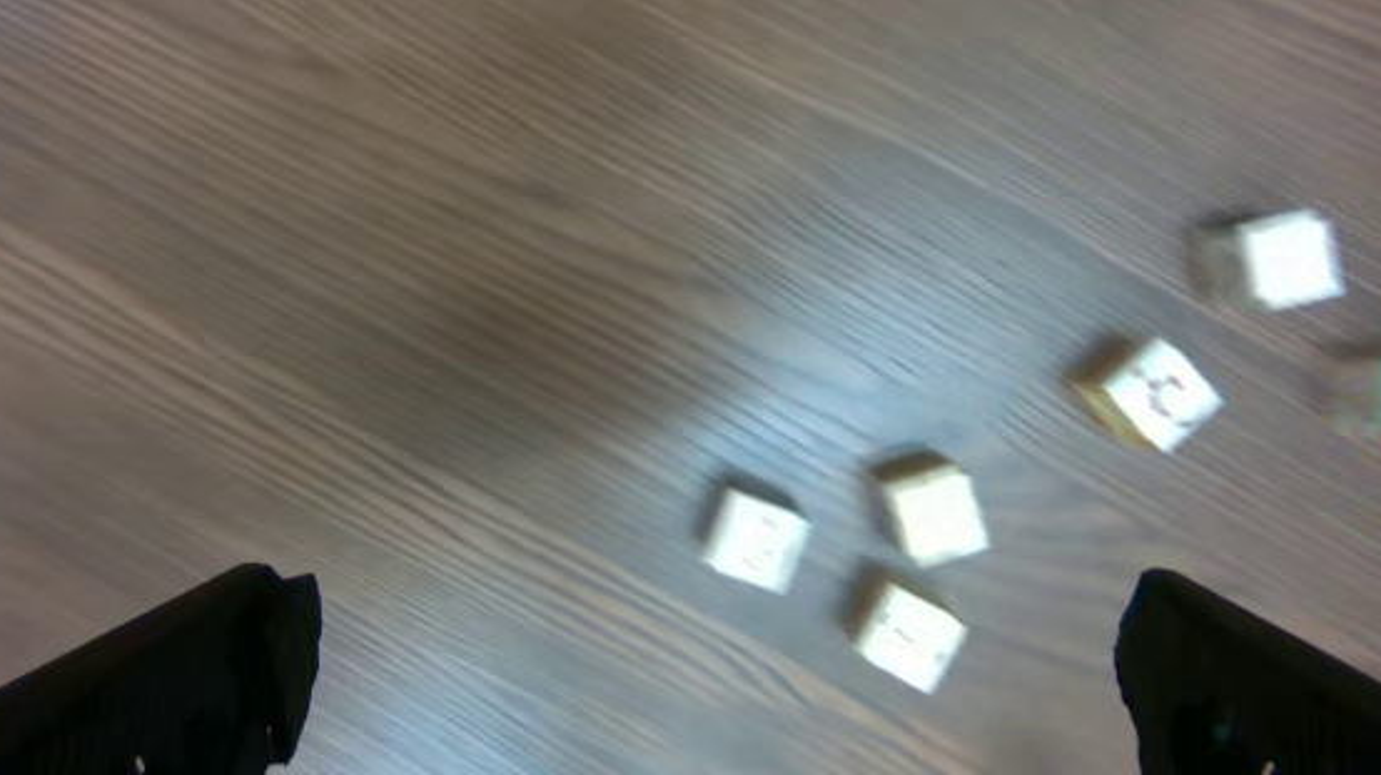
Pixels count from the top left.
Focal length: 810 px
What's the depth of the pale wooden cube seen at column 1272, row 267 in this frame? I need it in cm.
30.5 cm

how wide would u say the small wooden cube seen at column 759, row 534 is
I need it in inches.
1.4 in

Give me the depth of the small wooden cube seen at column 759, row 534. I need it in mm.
306 mm

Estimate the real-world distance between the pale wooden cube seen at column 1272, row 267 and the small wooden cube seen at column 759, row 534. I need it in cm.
22.0 cm

